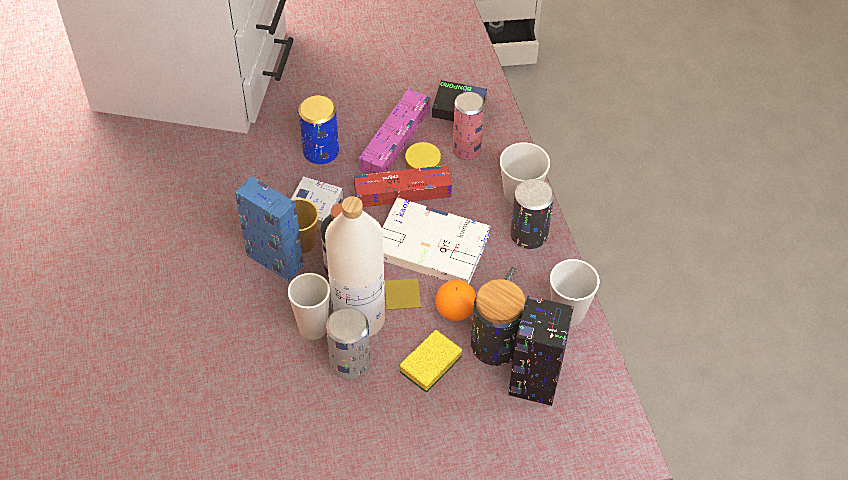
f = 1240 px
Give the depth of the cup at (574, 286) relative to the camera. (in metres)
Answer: Approximately 2.07 m.
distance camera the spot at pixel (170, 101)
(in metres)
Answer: About 2.27 m.
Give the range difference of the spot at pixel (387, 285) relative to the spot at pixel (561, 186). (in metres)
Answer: Close to -0.90 m.
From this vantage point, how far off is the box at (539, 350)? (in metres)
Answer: Around 1.85 m.
